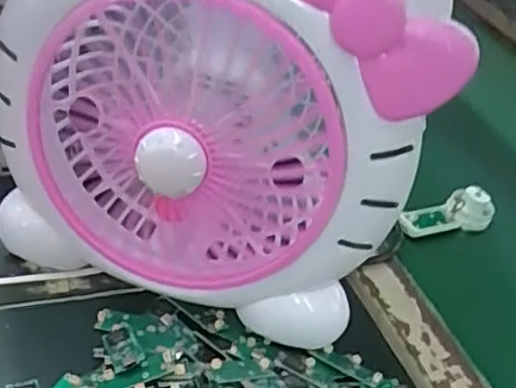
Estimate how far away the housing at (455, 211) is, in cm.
56.6
